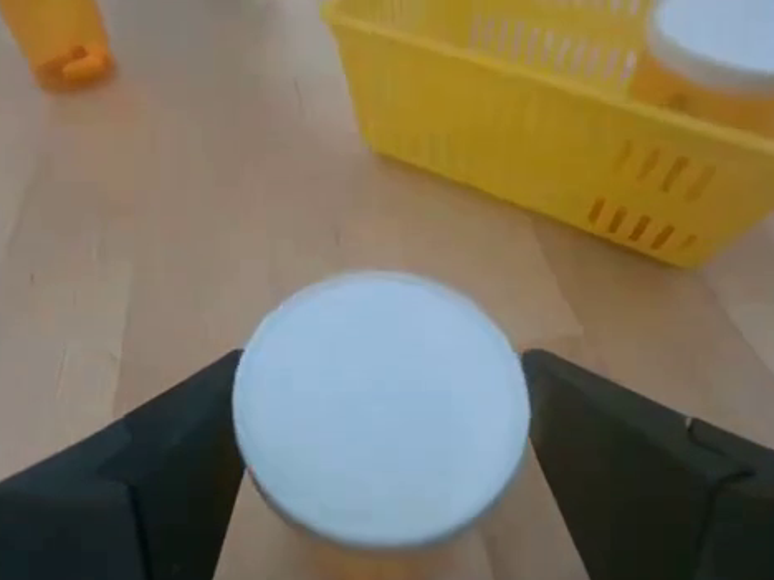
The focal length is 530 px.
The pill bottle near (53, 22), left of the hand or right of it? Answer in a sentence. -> Pretty sure it's left.
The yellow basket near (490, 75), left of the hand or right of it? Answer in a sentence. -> Pretty sure it's right.
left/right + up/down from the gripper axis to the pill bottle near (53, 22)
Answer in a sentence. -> It's 13.9 centimetres left and 8.5 centimetres up in the gripper's frame.
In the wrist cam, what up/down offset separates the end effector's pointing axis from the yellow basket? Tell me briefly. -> Should be 6.0 centimetres up.
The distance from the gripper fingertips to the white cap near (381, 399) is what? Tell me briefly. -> 2.9 centimetres away.
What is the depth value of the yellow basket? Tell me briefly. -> 15.4 centimetres.
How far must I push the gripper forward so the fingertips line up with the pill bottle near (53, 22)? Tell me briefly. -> Approx. 16.4 centimetres.
